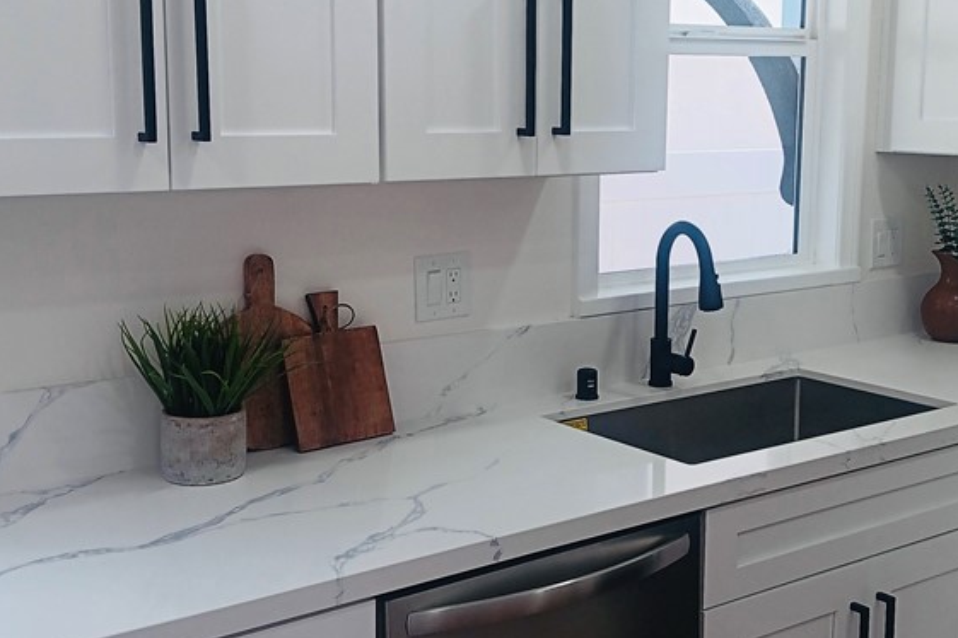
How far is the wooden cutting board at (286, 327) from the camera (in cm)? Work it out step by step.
Edge pixels: (269, 256), (280, 449)
Actual size ≈ 33.9 cm
Size in the image = sqrt((280 - 269)^2 + (449 - 256)^2) = 193 px
Focal length ≈ 1310 px
Distance from the camera = focal length * actual size / size in the image = 1310 * 33.9 / 193 = 230.1 cm
